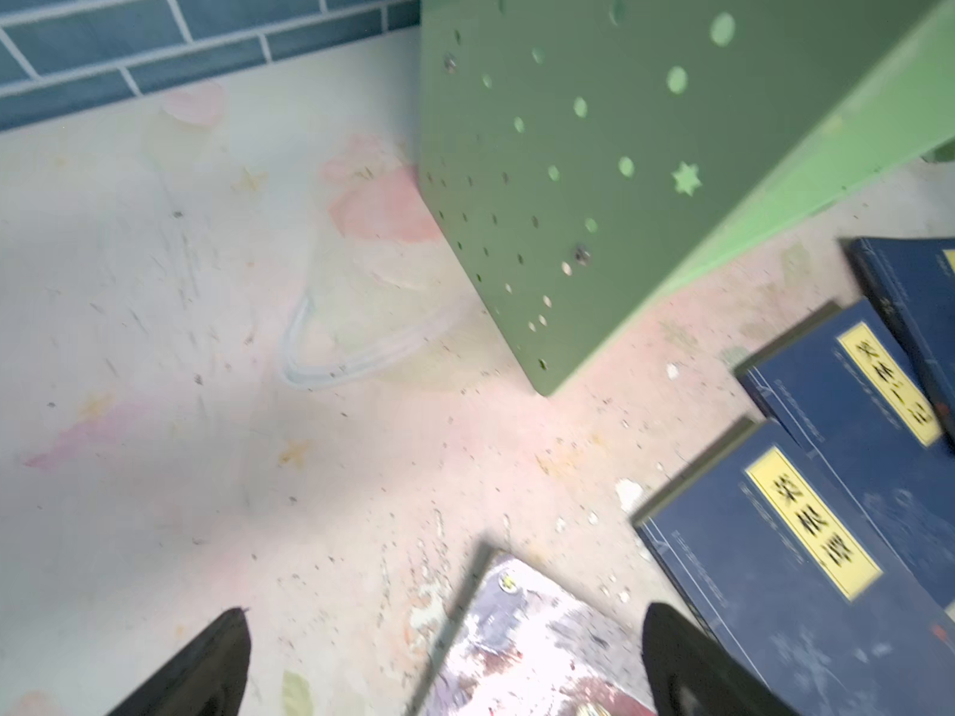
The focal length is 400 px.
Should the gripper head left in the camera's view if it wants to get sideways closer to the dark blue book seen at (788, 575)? No.
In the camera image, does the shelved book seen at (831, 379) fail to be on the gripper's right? No.
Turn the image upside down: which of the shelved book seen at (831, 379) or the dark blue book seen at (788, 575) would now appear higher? The dark blue book.
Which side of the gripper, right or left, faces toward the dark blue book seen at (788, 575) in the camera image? Right.
